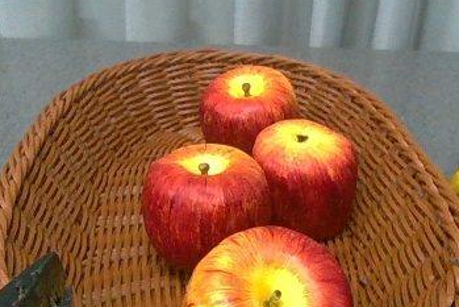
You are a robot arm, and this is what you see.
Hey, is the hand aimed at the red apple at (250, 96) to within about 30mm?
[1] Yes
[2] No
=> [2] No
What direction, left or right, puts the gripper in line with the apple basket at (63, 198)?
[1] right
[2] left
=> [2] left
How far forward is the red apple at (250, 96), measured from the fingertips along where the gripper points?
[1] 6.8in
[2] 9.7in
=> [2] 9.7in
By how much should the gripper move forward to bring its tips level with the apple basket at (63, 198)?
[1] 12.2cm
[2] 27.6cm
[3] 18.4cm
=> [3] 18.4cm
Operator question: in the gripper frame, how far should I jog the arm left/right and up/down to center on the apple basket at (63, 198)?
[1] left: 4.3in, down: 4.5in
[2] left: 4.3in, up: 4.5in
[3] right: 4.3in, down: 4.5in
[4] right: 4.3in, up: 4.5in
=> [1] left: 4.3in, down: 4.5in
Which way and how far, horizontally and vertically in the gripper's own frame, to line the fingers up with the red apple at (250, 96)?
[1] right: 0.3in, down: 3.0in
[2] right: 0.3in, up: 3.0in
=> [1] right: 0.3in, down: 3.0in
